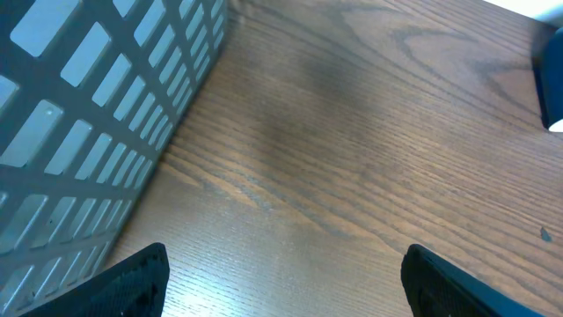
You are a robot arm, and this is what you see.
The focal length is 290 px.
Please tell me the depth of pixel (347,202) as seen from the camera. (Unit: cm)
30.1 centimetres
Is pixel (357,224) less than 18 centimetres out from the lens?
no
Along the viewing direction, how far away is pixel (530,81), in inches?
13.9 inches
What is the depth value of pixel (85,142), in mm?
137 millimetres
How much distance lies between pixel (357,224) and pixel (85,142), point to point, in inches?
9.7 inches
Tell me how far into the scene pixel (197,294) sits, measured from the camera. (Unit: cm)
27.0 centimetres
